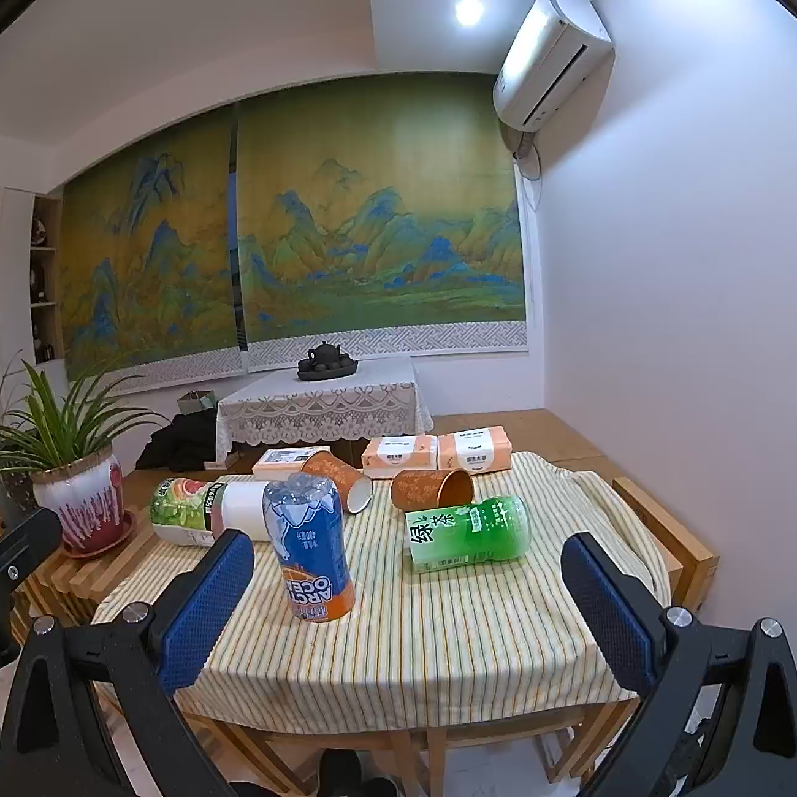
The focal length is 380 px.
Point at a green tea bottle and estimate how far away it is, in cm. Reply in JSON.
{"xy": [468, 532], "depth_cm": 34.2}
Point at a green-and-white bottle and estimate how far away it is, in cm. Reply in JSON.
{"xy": [202, 510], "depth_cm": 37.0}
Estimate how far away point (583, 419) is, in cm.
150.9
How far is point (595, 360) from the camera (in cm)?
134.2
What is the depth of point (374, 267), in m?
1.75
